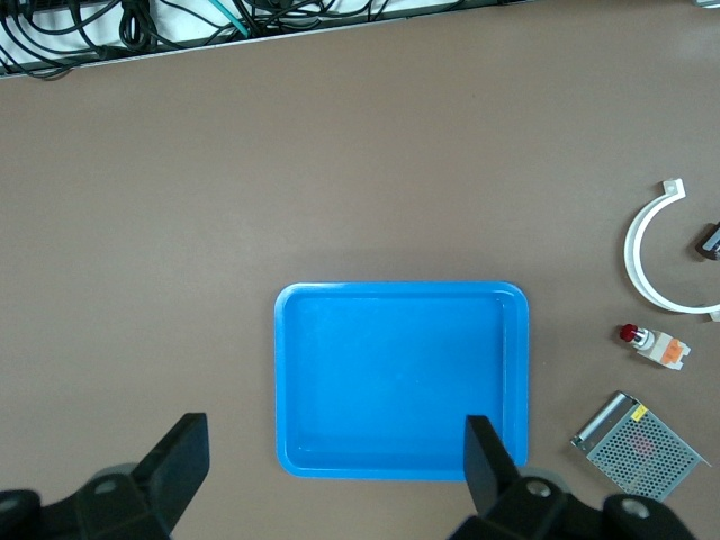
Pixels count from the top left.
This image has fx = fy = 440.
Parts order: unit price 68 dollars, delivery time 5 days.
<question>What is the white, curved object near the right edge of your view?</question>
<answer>It's a C-shaped white piece with small tabs at its ends.</answer>
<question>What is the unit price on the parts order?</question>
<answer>The unit price is 68 dollars.</answer>
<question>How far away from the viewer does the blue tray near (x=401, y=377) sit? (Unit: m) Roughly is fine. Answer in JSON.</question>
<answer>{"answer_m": 0.60}</answer>
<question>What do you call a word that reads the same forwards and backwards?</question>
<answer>A word that reads the same in both directions is called a palindrome.</answer>
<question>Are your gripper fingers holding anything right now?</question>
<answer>No, they're empty.</answer>
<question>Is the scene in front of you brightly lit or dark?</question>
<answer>Bright</answer>
